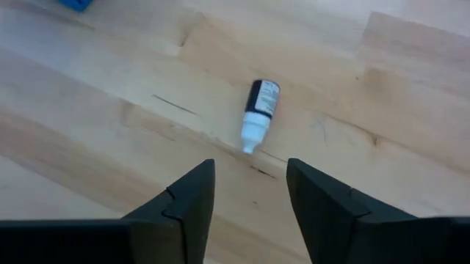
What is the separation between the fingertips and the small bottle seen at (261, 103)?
57 mm

